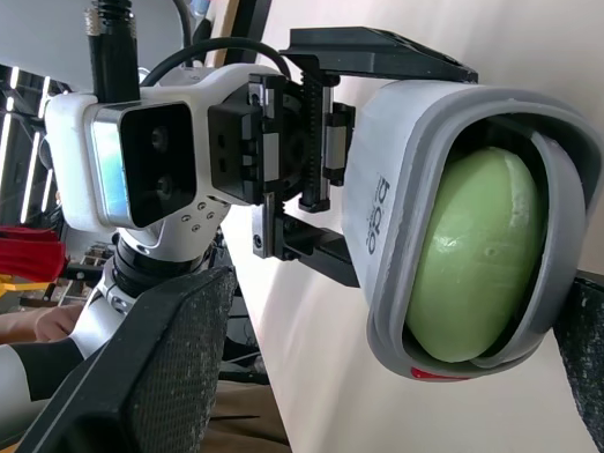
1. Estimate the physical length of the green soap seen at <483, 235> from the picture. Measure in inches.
Approximately 1.6 in
